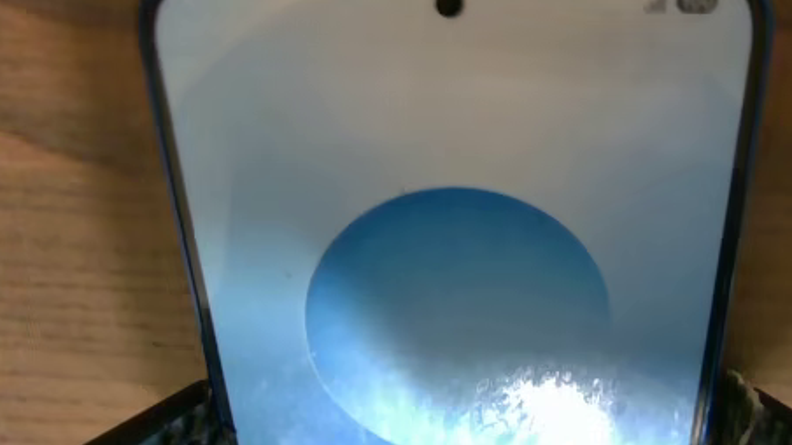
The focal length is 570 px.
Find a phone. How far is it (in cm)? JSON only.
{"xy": [458, 121], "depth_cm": 7.1}
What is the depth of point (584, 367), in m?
0.082
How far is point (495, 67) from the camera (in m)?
0.069
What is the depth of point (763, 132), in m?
0.080
